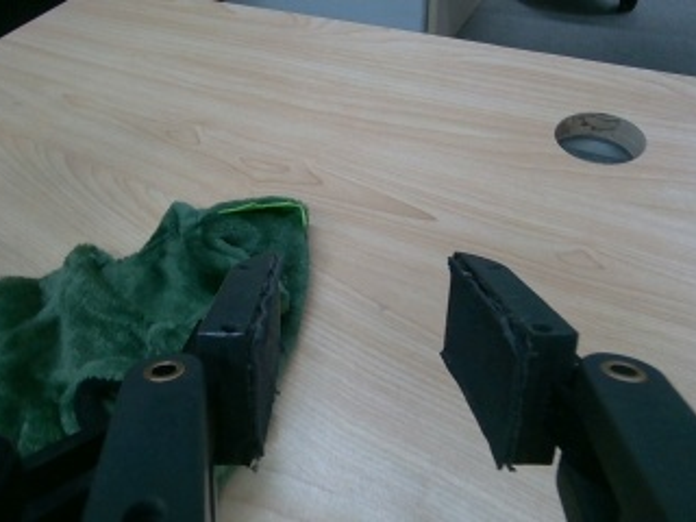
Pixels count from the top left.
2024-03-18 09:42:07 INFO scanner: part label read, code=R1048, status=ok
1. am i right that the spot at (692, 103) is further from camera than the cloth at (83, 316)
Yes.
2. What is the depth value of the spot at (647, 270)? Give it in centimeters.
The depth is 22.9 cm.
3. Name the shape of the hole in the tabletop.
Round
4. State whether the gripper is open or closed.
Open
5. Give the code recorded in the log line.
The code recorded in the log line is R1048.
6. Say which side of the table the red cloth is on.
The left, but the cloth is green.
